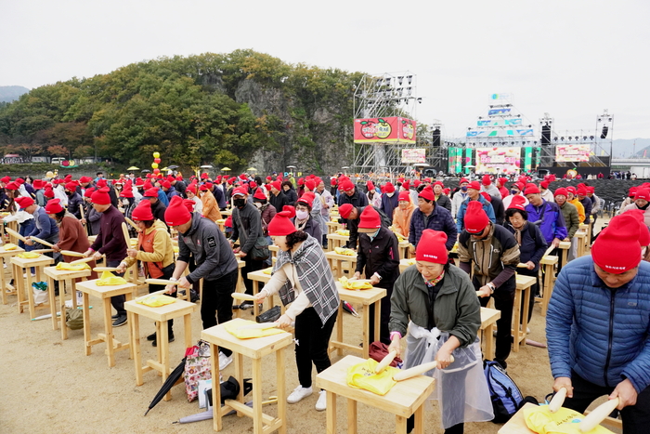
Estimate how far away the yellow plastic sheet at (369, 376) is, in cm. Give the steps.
Opposite edges: (348, 369), (396, 383)
Actual size ≈ 32.0 cm
Size in the image = √((396 - 348)² + (383 - 369)²) = 50 px
Focal length ≈ 390 px
Distance from the camera = focal length · actual size / size in the image = 390 · 32.0 / 50 = 249.6 cm
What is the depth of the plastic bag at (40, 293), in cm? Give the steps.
Opposite edges: (39, 281), (42, 304)
Actual size ≈ 37.7 cm
Size in the image = √((42 - 39)² + (304 - 281)²) = 23 px
Distance from the camera = focal length · actual size / size in the image = 390 · 37.7 / 23 = 639.3 cm
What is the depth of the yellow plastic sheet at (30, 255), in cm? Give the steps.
Opposite edges: (17, 255), (41, 255)
Actual size ≈ 38.2 cm
Size in the image = 41 - 17 = 24 px
Distance from the camera = focal length · actual size / size in the image = 390 · 38.2 / 24 = 620.8 cm
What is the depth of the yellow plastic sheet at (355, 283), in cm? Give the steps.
Opposite edges: (339, 281), (372, 286)
Actual size ≈ 39.7 cm
Size in the image = √((372 - 339)² + (286 - 281)²) = 33 px
Distance from the camera = focal length · actual size / size in the image = 390 · 39.7 / 33 = 469.2 cm
